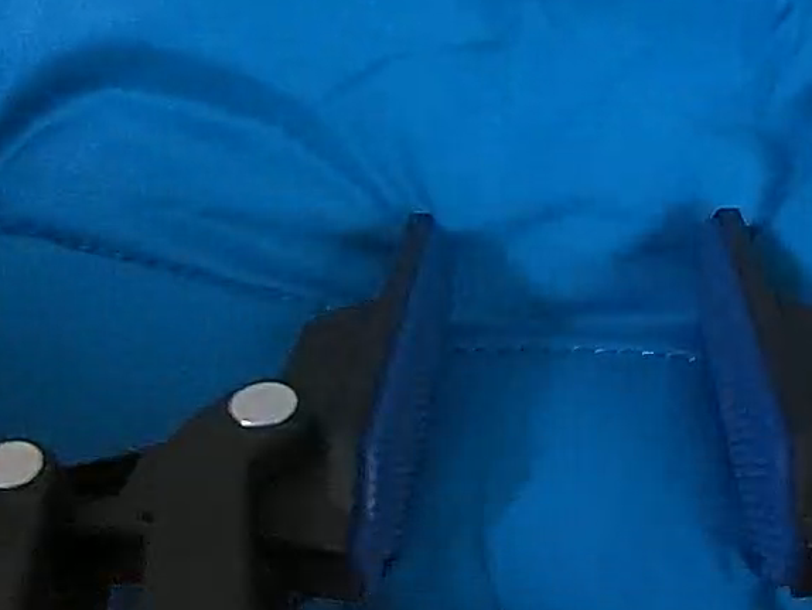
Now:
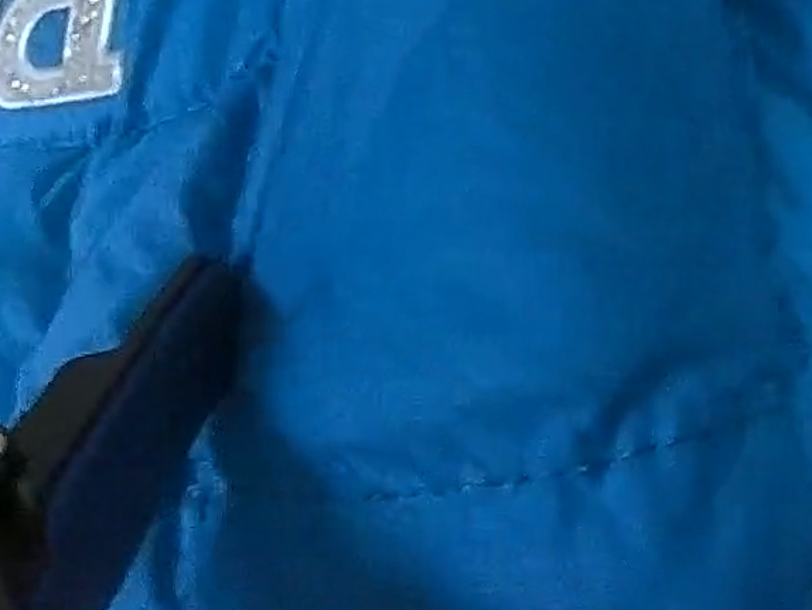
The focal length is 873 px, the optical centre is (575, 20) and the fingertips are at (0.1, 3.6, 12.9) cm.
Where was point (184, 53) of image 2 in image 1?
out of view
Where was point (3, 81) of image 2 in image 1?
out of view
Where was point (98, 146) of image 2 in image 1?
[810, 8]
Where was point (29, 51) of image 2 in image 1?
out of view
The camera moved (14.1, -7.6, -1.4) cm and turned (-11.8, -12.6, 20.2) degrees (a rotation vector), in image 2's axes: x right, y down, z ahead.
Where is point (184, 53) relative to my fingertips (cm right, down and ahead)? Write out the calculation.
In image 1: out of view, so can't triangulate
Estimated depth ≈ 13.7 cm
Right of the camera ≈ -6.6 cm
Down from the camera ≈ 0.5 cm
Offset = (right, down, depth) − fingertips = (-6.6, 0.5, 13.7) − (0.1, 3.6, 12.9) = (-6.7, -3.1, 0.8) cm
Is that point where the fingertips would close? no
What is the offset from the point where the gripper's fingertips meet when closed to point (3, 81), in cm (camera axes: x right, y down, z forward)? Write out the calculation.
In image 1: out of view, so can't triangulate
Estimated depth ≈ 15.1 cm
Right of the camera ≈ -11.8 cm
Down from the camera ≈ 1.2 cm
Offset = (right, down, depth) − fingertips = (-11.8, 1.2, 15.1) − (0.1, 3.6, 12.9) = (-11.9, -2.4, 2.2) cm
Is that point where the fingertips would close? no
